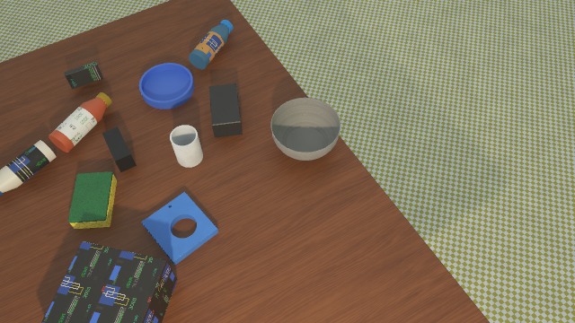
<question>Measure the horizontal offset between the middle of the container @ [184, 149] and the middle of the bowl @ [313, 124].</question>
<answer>0.222 meters.</answer>
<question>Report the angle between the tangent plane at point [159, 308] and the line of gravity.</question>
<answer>0 degrees.</answer>
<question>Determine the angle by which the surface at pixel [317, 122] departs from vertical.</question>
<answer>43 degrees.</answer>
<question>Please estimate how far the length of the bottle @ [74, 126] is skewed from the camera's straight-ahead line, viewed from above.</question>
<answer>32 degrees.</answer>
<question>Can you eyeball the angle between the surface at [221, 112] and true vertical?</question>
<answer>90 degrees.</answer>
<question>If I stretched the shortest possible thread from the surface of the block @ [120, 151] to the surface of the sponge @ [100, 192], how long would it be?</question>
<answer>0.017 meters.</answer>
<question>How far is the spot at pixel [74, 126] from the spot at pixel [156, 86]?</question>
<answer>0.190 meters.</answer>
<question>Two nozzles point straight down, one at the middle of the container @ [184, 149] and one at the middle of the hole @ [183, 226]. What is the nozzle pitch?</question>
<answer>0.155 meters.</answer>
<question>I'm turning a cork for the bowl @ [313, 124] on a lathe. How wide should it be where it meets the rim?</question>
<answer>0.126 meters.</answer>
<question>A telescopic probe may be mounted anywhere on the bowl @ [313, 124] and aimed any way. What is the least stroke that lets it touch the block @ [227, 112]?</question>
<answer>0.062 meters.</answer>
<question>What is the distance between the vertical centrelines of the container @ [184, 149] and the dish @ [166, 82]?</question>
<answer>0.185 meters.</answer>
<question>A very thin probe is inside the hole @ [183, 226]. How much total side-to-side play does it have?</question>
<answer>0.046 meters.</answer>
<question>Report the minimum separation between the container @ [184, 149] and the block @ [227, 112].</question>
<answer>0.037 meters.</answer>
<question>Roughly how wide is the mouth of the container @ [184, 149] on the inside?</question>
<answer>0.044 meters.</answer>
